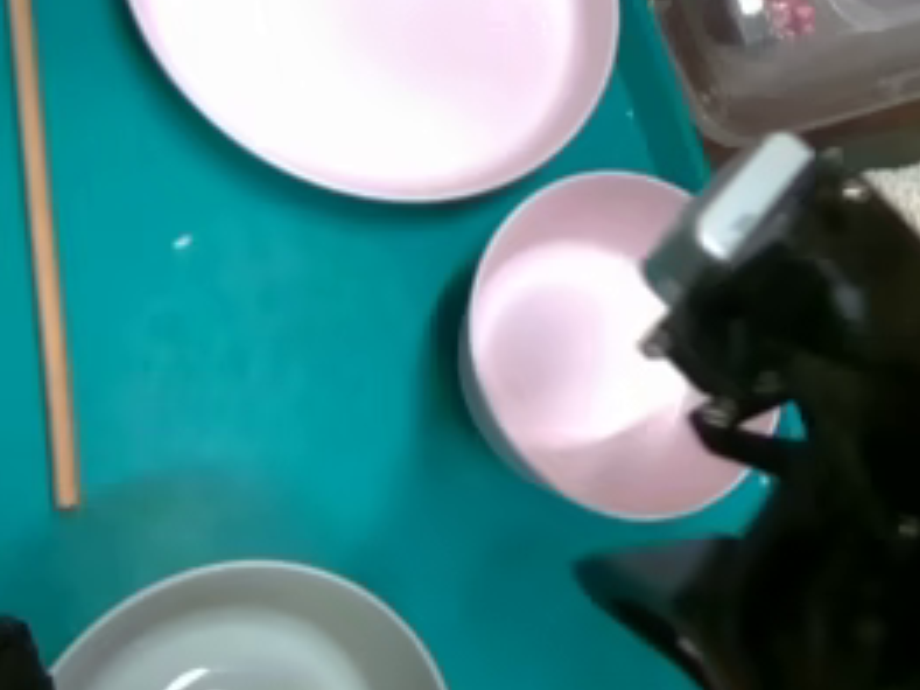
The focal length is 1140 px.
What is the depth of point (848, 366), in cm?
21.6
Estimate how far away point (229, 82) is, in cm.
39.0
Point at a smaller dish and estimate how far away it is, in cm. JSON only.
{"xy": [578, 408], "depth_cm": 41.1}
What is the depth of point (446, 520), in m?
0.39
